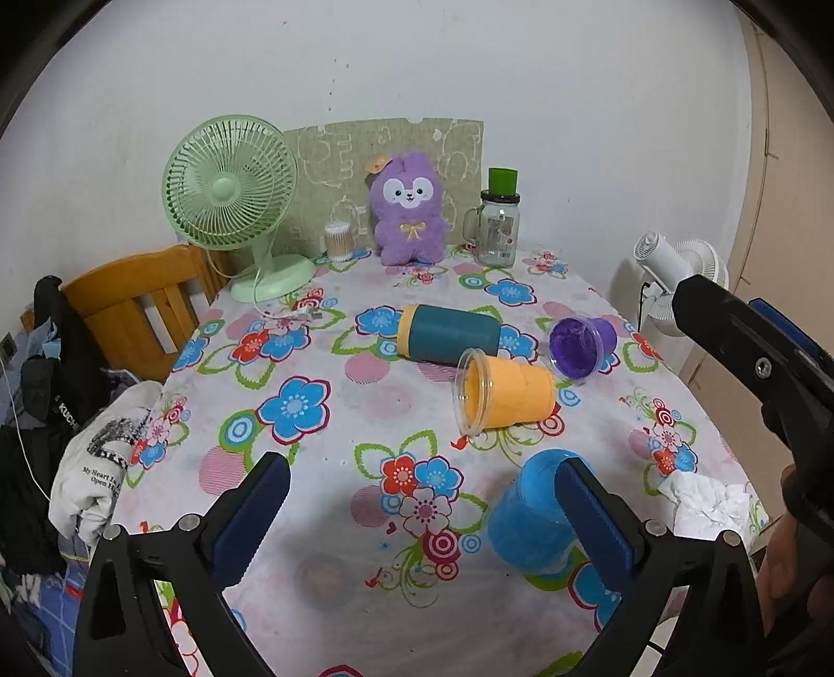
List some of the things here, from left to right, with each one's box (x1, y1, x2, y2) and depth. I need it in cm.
- green desk fan: [162, 115, 315, 303]; 33.6 cm
- cotton swab container: [324, 221, 354, 262]; 58.7 cm
- purple plush toy: [370, 152, 449, 266]; 52.1 cm
- teal cylindrical container: [397, 304, 500, 366]; 34.0 cm
- orange plastic cup: [453, 348, 556, 435]; 24.9 cm
- glass mason jar mug: [462, 191, 520, 268]; 52.7 cm
- blue plastic cup: [486, 449, 581, 573]; 16.4 cm
- purple plastic cup: [548, 316, 617, 381]; 36.8 cm

